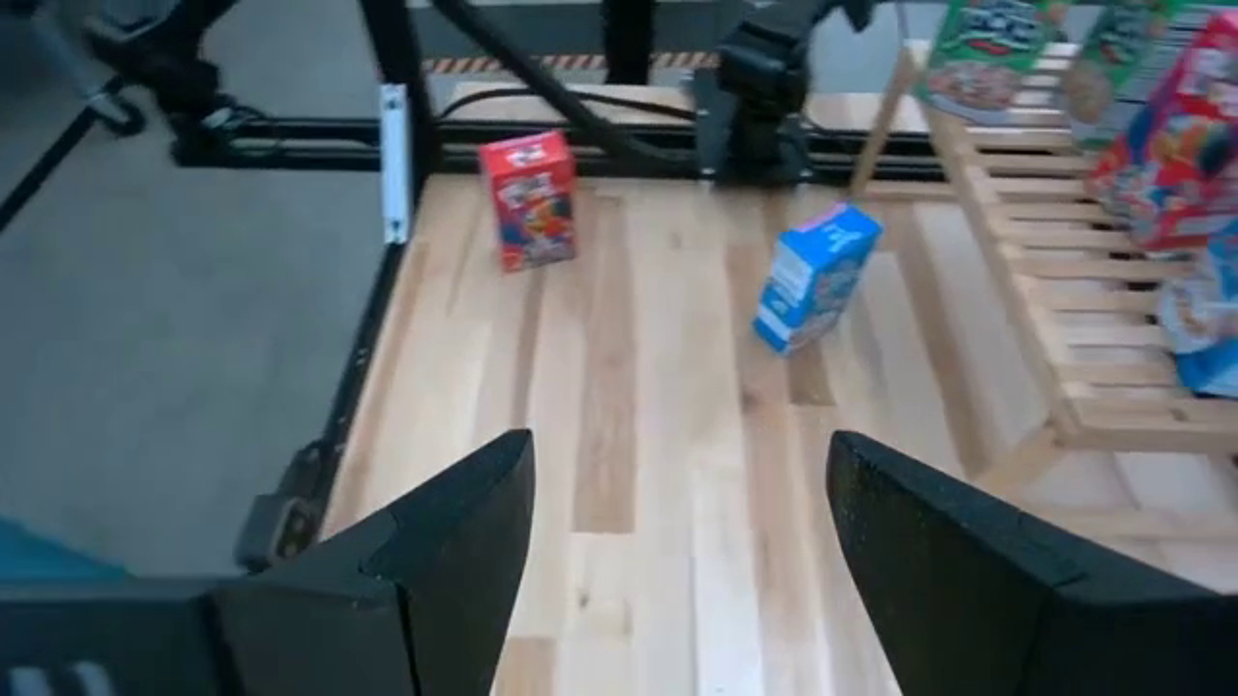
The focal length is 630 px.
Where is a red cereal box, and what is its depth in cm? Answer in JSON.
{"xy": [527, 163], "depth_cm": 53.4}
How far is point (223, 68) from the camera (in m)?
2.350
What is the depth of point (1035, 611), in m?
0.059
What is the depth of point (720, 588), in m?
0.450
